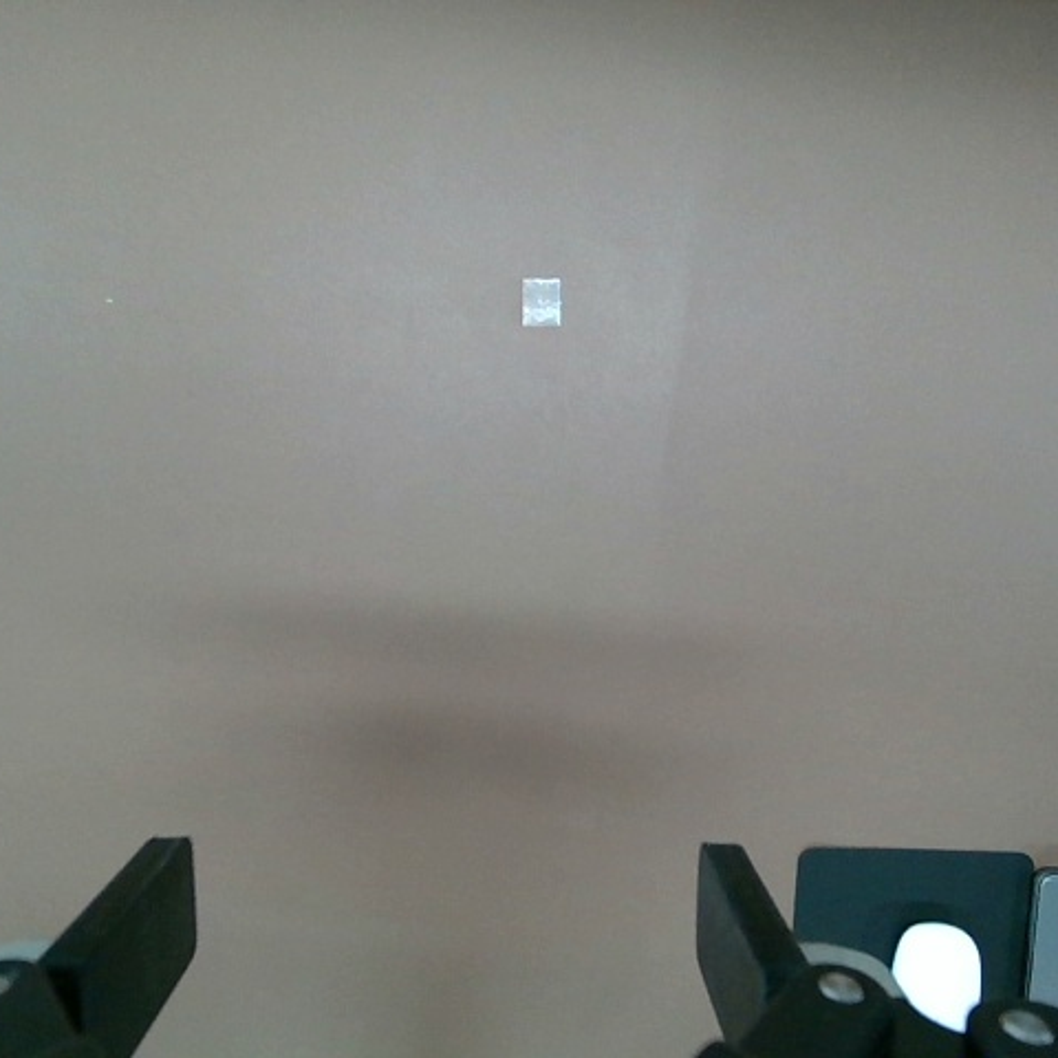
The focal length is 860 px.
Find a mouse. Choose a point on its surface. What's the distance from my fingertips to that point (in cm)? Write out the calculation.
Where the fingertips would meet: at (449, 861), depth ≈ 16.4 cm
Mouse: at (931, 964), depth ≈ 57.6 cm
Forward = object depth - fingertip depth = 57.6 - 16.4 = 41.2 cm
Right of the fingertips ≈ 30.2 cm
Down from the fingertips ≈ 22.8 cm
Straight-line distance = √(forward² + right² + down²) = √(41.2² + 30.2² + 22.8²) = 55.9 cm
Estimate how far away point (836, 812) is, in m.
0.58
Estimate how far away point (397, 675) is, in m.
0.58
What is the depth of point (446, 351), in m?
0.55
